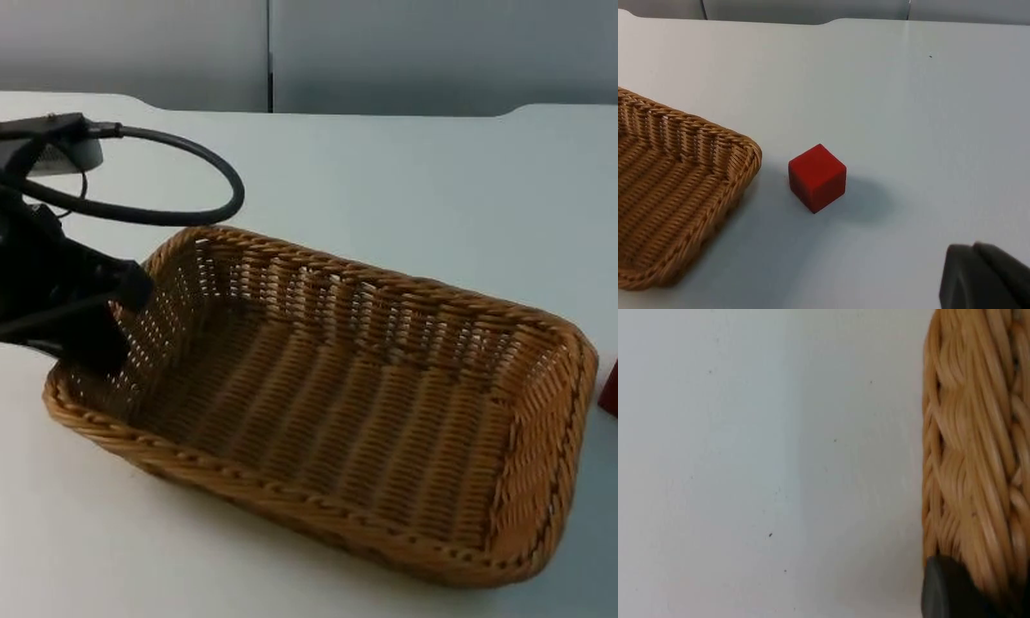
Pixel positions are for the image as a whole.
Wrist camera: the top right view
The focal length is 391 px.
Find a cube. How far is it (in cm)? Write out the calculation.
Location: (818, 178)
Edges: (801, 154), (834, 201)
Apparent size = √((834 - 801)² + (201 - 154)²) = 57 px
Physical size ≈ 7.0 cm
Depth = focal length × physical size / apparent size = 391 × 7.0 / 57 = 48.0 cm
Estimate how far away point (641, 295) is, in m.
0.40
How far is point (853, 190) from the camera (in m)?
0.49
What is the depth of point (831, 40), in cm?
72.0
